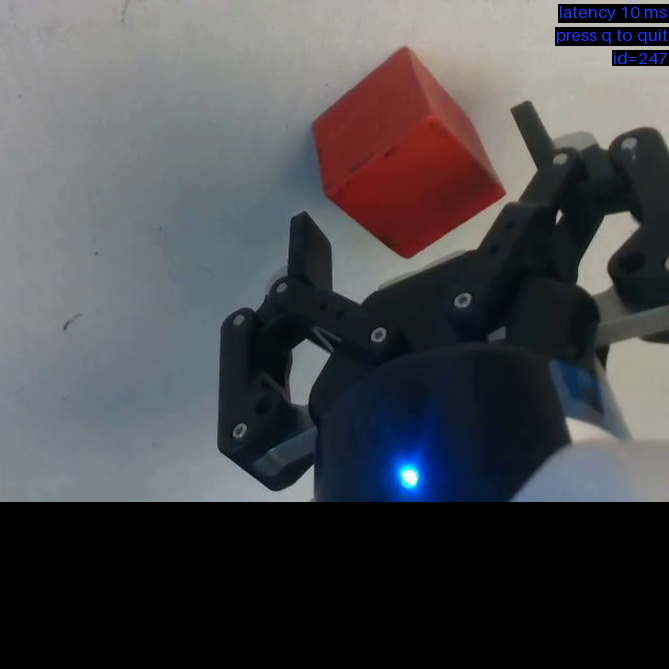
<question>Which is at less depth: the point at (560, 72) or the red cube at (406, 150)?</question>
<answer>The red cube at (406, 150)</answer>
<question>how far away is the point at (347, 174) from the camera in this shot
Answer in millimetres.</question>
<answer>Roughly 226 mm</answer>
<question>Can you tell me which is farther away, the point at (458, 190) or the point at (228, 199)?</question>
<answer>The point at (228, 199)</answer>
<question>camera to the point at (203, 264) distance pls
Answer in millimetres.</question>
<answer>Roughly 313 mm</answer>
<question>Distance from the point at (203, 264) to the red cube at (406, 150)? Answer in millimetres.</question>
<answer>Roughly 137 mm</answer>
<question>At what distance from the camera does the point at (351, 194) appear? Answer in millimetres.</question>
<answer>Roughly 228 mm</answer>
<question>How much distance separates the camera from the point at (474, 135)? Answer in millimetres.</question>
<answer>Roughly 259 mm</answer>
